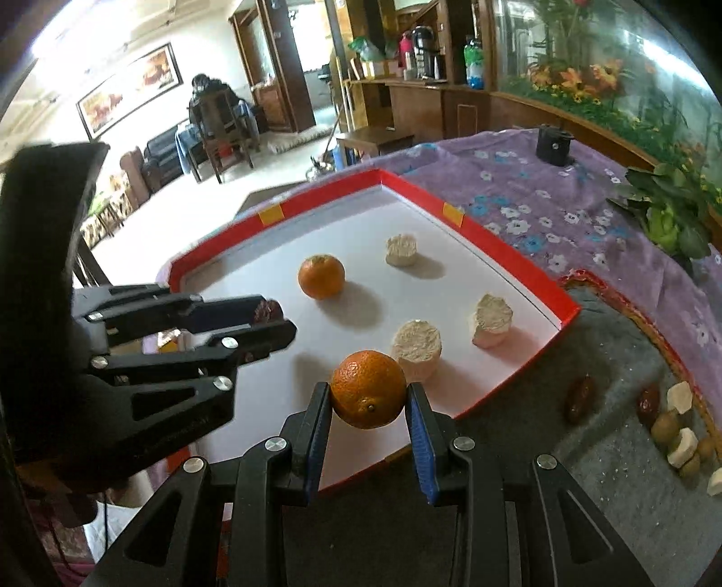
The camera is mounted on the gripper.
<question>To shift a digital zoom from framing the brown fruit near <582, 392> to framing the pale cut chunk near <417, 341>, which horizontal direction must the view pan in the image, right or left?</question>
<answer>left</answer>
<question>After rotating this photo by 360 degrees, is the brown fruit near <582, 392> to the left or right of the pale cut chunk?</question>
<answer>right</answer>
